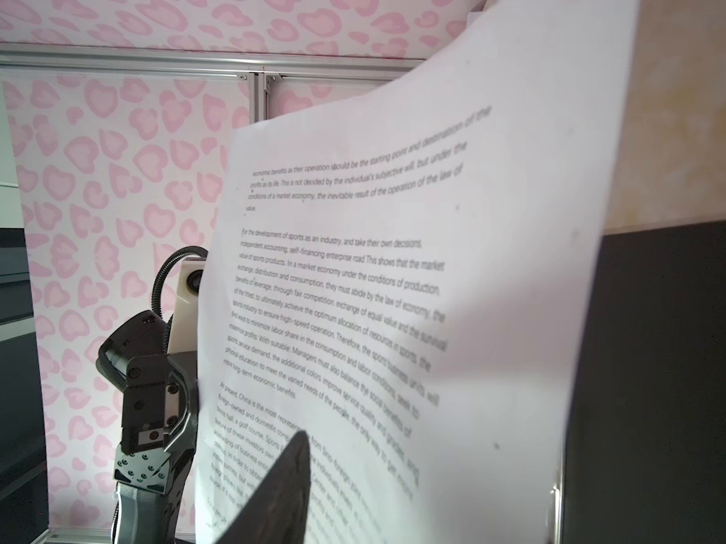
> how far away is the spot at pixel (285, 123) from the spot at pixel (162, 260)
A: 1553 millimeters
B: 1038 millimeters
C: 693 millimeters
C
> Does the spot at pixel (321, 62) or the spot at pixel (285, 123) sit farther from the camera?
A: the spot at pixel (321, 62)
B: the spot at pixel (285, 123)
A
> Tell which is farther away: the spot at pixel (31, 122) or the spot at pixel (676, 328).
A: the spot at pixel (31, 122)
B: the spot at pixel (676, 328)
A
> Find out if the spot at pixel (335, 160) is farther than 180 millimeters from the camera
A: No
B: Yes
A
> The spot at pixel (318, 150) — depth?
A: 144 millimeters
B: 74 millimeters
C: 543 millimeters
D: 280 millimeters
A
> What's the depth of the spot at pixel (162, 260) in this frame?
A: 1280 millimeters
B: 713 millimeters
B
